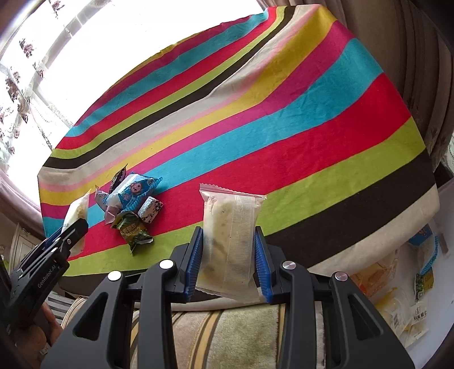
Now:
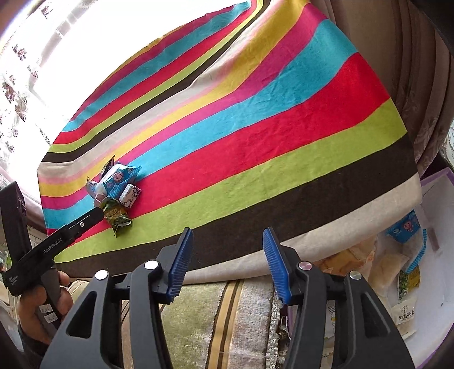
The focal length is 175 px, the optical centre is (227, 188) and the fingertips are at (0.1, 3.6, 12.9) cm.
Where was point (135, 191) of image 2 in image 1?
[157, 205]
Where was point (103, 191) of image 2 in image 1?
[118, 203]
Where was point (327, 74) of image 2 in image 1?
[355, 92]
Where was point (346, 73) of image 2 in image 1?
[373, 92]
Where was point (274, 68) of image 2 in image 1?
[303, 83]
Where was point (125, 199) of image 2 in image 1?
[146, 214]
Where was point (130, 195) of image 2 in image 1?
[151, 209]
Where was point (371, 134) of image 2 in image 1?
[397, 149]
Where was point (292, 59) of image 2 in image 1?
[321, 75]
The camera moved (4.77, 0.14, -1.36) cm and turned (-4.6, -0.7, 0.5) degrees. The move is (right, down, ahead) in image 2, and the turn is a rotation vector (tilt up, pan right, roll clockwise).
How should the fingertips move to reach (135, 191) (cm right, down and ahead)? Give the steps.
In image 1: (157, 205)
Lens distortion: too large to triangulate
Depth ≈ 24.1 cm
Right of the camera ≈ -14.1 cm
Down from the camera ≈ 0.4 cm
From the fingertips = (right, down, depth) - fingertips = (-14.1, 0.4, 24.1) - (0.1, 3.6, 12.9) = (-14.2, -3.2, 11.2) cm
If I closed now, would that point be between the fingertips? no
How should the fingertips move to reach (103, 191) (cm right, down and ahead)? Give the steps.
In image 1: (118, 203)
Lens distortion: too large to triangulate
Depth ≈ 24.2 cm
Right of the camera ≈ -20.9 cm
Down from the camera ≈ 0.5 cm
From the fingertips = (right, down, depth) - fingertips = (-20.9, 0.5, 24.2) - (0.1, 3.6, 12.9) = (-21.0, -3.1, 11.3) cm
If I closed now, would that point be between the fingertips? no
